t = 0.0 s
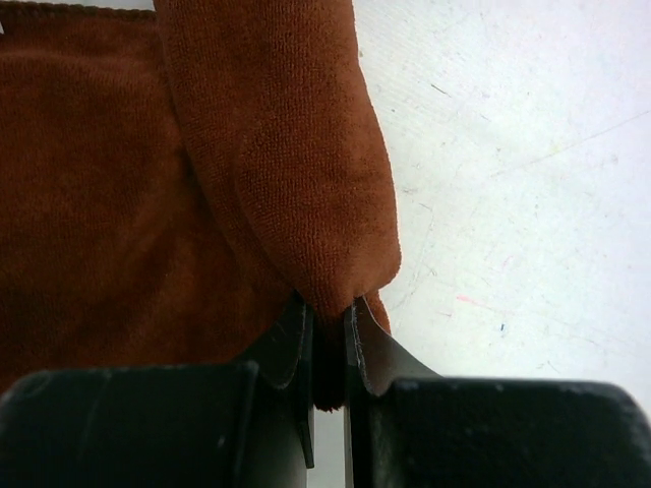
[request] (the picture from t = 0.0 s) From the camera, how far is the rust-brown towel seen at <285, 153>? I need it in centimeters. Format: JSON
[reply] {"estimate_cm": 13.2}
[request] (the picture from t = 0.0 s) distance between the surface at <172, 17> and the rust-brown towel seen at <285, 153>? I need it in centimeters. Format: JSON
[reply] {"estimate_cm": 6.5}
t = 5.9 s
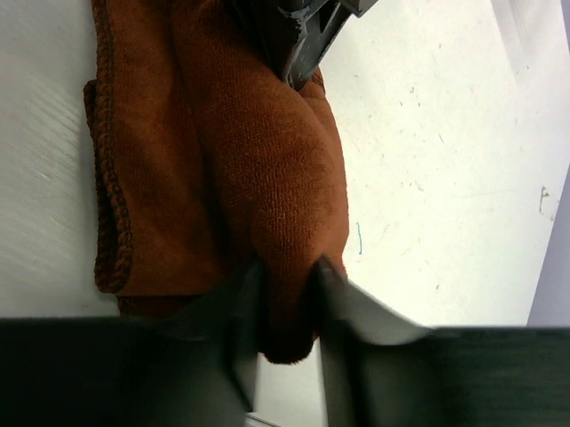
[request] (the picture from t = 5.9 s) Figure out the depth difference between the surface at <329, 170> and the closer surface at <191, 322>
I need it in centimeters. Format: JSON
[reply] {"estimate_cm": 5.8}
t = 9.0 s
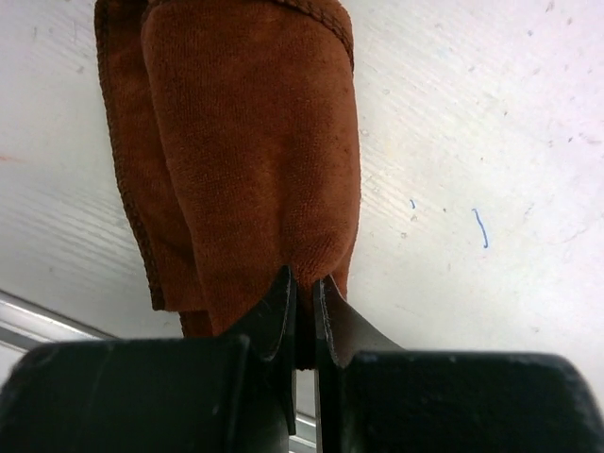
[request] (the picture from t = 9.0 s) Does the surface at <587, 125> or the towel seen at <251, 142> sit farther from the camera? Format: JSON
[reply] {"estimate": "surface at <587, 125>"}
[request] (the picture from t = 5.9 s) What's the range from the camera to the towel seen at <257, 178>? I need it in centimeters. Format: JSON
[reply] {"estimate_cm": 12.7}
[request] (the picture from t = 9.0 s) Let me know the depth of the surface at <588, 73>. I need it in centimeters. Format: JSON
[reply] {"estimate_cm": 21.9}
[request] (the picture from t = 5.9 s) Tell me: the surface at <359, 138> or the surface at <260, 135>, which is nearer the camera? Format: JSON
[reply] {"estimate": "surface at <260, 135>"}
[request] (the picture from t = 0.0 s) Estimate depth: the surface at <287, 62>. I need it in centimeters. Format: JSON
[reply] {"estimate_cm": 13.4}
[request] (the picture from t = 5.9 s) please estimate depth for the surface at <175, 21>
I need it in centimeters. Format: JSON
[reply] {"estimate_cm": 14.1}
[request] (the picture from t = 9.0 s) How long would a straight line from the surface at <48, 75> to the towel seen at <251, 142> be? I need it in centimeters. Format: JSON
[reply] {"estimate_cm": 10.4}
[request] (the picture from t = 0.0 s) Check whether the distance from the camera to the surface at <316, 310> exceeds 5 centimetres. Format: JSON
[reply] {"estimate": true}
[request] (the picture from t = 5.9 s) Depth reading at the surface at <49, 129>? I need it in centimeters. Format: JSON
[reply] {"estimate_cm": 13.0}
